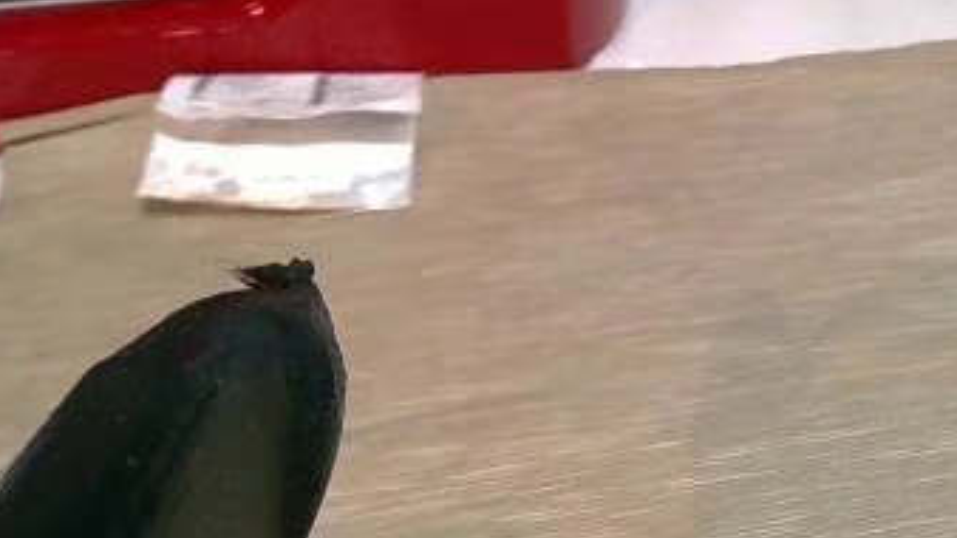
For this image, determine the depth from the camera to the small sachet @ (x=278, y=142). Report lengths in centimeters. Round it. approx. 33 cm
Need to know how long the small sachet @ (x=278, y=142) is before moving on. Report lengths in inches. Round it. approx. 3 in
